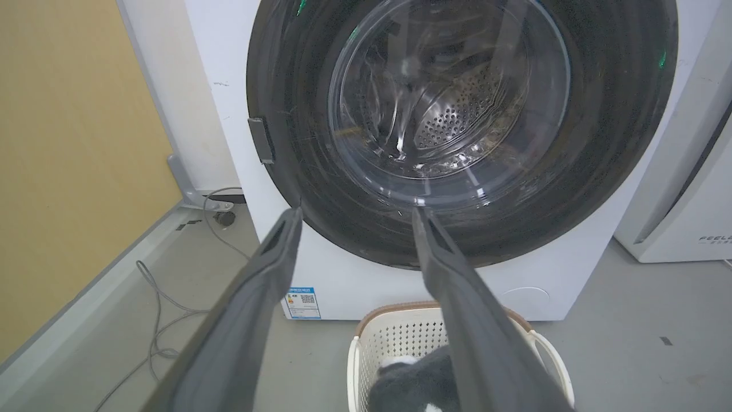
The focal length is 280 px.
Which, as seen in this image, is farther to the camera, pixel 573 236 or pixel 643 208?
pixel 643 208

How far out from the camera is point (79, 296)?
2.237 ft

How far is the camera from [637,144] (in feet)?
1.05

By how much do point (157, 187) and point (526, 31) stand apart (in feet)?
3.54

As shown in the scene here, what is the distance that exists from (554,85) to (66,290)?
1.09 meters

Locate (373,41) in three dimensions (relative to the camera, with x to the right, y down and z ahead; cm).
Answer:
(1.2, -19.5, 34.3)

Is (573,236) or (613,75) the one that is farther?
(573,236)

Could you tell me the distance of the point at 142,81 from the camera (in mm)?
836

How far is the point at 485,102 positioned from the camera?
39.5cm

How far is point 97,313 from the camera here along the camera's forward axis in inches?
28.47

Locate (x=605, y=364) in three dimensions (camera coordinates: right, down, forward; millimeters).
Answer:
(483, 330, 527)

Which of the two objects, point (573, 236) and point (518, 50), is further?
point (573, 236)

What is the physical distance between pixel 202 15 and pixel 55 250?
71.7cm

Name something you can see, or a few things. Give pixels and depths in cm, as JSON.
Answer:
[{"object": "yellow panel", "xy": [68, 143], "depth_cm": 64.9}]

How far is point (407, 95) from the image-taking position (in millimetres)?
393

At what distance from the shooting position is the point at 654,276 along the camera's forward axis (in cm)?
68.4

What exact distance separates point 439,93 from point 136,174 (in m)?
0.93

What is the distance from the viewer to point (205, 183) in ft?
3.56
